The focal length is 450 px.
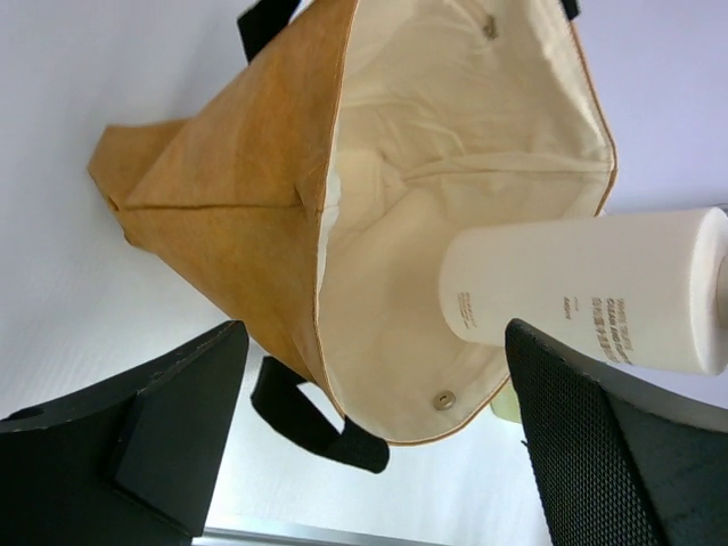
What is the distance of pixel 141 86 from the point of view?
39.8cm

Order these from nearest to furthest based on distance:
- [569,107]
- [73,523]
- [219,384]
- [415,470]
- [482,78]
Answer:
[73,523] < [219,384] < [569,107] < [482,78] < [415,470]

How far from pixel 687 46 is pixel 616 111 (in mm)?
139

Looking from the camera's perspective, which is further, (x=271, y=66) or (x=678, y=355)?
(x=271, y=66)

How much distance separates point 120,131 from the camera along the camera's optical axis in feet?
1.20

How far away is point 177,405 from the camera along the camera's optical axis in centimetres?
10.1

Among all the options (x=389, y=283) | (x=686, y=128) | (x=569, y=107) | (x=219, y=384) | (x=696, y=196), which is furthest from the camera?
(x=696, y=196)

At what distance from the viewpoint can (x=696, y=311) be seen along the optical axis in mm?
159

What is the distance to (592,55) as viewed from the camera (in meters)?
0.63

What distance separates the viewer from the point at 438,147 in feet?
1.46

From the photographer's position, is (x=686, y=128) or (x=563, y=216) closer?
(x=563, y=216)

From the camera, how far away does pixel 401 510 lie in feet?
1.86

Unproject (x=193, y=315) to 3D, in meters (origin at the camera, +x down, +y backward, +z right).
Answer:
(0.039, -0.416, -0.160)

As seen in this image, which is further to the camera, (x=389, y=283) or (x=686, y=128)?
(x=686, y=128)

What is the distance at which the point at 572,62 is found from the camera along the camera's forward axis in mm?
279

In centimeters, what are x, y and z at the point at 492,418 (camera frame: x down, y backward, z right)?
(22.7, -68.9, 20.1)

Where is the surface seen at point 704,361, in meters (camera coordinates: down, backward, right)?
(0.033, -0.163, 0.128)

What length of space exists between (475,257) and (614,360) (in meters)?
0.08

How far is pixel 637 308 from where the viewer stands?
17.2cm

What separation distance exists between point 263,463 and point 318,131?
382mm

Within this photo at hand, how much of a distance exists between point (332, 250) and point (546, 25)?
297mm

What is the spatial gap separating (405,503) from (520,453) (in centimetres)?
26.1

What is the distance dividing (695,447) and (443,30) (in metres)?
0.34
